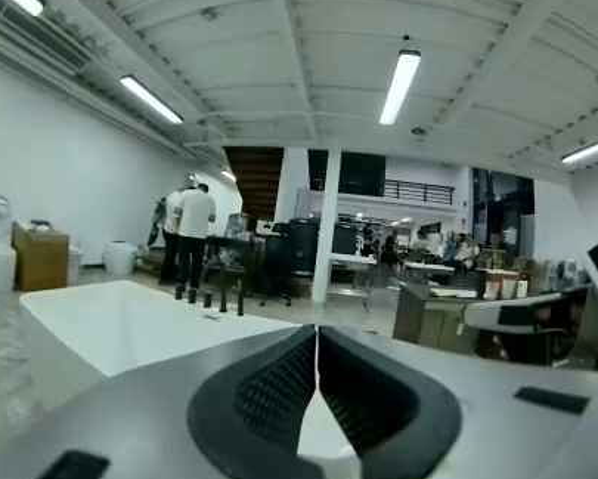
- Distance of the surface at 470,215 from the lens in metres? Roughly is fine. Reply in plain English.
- Depth: 6.3 metres.
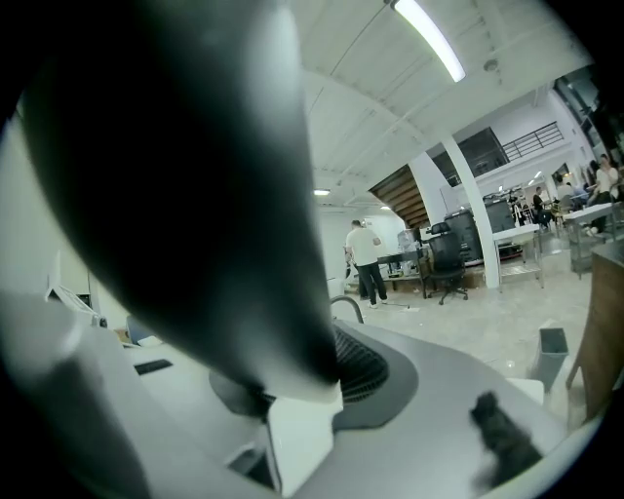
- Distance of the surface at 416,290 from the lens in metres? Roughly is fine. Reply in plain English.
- Depth: 2.7 metres.
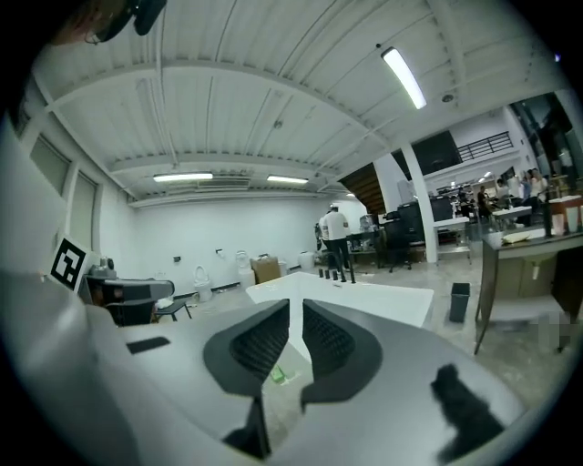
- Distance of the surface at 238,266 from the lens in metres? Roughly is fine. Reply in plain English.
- Depth: 3.6 metres.
